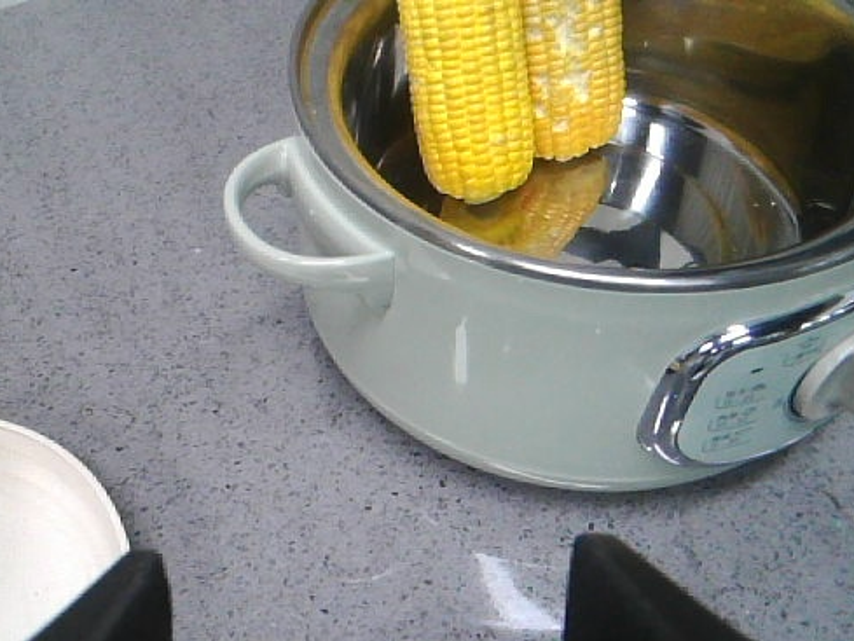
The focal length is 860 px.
(1) tcp to the white plate along the approach axis, how far
Measure in cm. Answer in JSON.
Solution: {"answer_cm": 20.3}
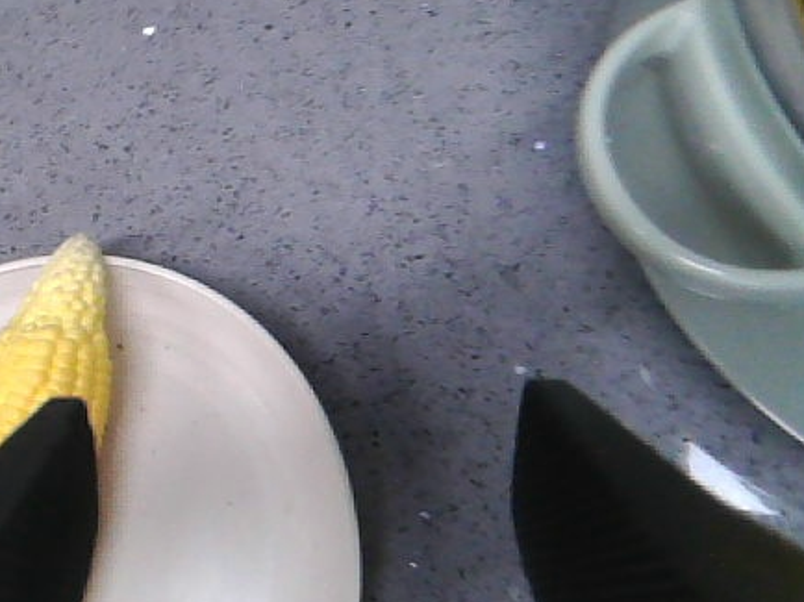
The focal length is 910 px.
(2) tcp to the white plate along the approach axis, how far
Measure in cm. Answer in JSON.
Solution: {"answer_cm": 12.9}
